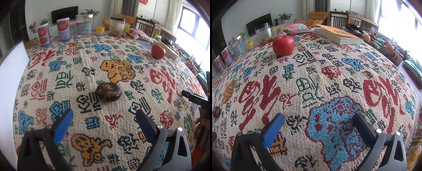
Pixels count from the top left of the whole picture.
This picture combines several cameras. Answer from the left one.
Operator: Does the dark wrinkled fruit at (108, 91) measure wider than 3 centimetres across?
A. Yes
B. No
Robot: A
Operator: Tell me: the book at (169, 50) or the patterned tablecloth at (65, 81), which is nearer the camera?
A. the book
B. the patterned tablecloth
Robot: B
